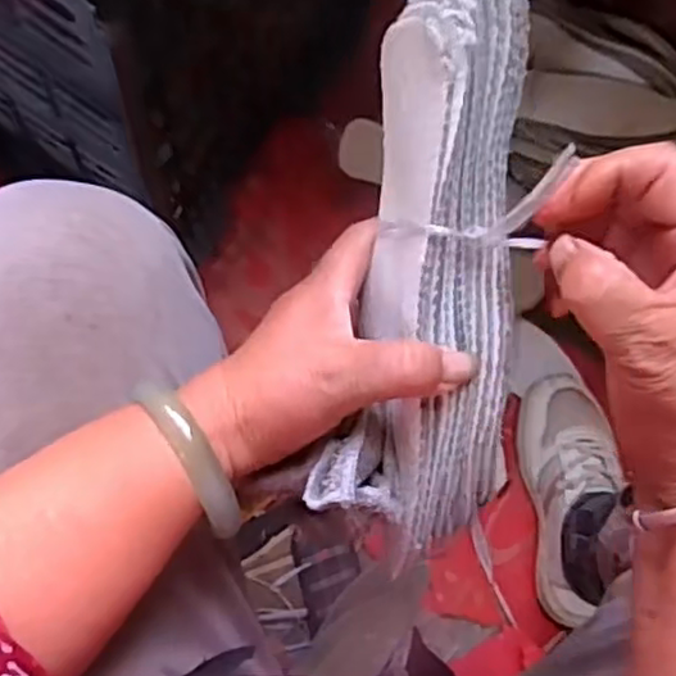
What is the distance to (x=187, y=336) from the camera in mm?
412

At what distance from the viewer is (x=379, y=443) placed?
0.347m

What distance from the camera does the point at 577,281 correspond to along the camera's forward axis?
0.291m

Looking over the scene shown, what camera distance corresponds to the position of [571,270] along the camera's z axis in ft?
0.971

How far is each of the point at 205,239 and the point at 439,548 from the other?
380mm

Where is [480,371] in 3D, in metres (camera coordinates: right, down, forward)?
(0.057, 0.016, 0.334)

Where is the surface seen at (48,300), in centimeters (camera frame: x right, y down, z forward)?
(-12.4, -1.3, 35.6)

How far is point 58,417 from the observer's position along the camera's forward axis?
353mm

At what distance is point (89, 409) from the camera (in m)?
0.358

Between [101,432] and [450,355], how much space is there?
0.141m

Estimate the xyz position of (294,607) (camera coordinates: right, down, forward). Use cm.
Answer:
(-4.2, 26.2, 75.8)

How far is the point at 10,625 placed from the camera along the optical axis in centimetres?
28.5

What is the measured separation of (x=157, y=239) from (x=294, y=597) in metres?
0.464

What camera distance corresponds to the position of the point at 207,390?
1.091ft

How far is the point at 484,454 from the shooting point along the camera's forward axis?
0.338 metres
